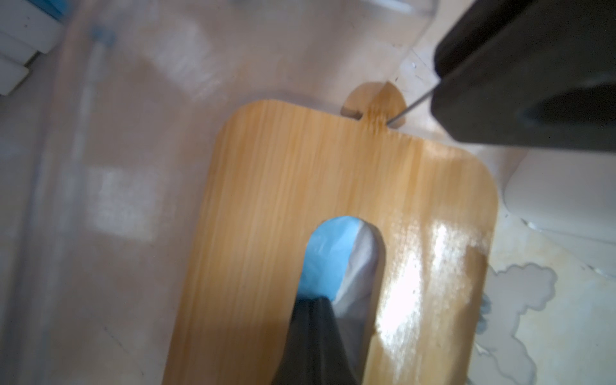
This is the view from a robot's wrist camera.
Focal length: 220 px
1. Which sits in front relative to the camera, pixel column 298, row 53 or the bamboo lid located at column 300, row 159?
the bamboo lid located at column 300, row 159
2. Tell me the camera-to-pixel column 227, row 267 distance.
3.2 inches
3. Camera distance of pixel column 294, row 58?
5.3 inches
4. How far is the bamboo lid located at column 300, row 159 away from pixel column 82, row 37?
6.0 inches
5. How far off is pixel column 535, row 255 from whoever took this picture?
5.9 inches
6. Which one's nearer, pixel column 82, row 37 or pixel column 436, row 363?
pixel column 436, row 363
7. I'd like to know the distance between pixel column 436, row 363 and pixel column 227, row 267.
3.8 inches
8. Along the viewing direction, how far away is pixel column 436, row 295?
3.6 inches
